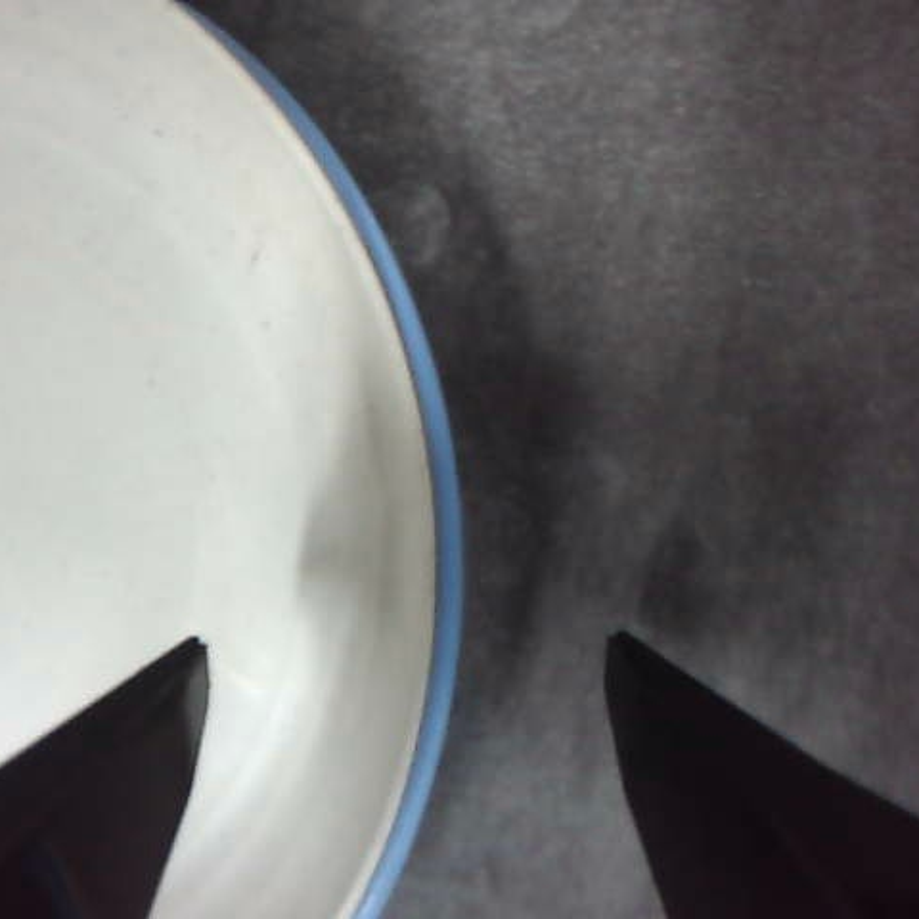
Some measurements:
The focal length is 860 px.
please estimate depth for the white plate at column 113, row 410
In cm, please. Just the number.
15.1
Alignment to the white plate at column 113, row 410, two components please: lateral and vertical. In cm, please. Just the number. Count right and down as positive.
[-5.2, -2.5]
